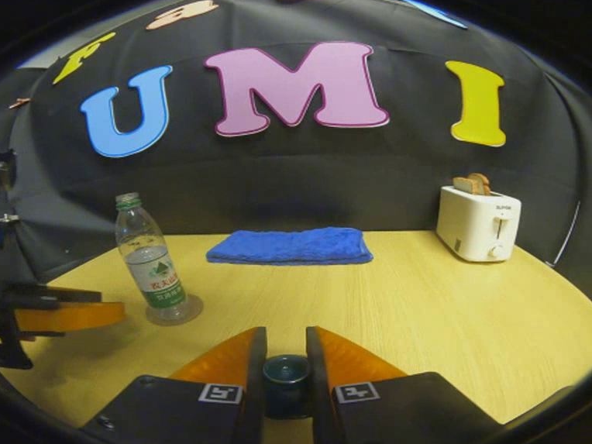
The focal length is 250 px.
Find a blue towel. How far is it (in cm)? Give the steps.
Pixel: (325, 246)
Opposite edges: (212, 248), (365, 245)
Span in the image = √((365 - 212)² + (248 - 245)²) = 153 px
True span ≈ 35.5 cm
Distance from the camera = focal length × true span / span in the image = 250 × 35.5 / 153 = 58.0 cm
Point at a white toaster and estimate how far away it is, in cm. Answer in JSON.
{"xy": [477, 217], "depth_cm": 36.7}
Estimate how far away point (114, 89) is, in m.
0.462
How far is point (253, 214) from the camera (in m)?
0.652
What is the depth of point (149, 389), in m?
0.062
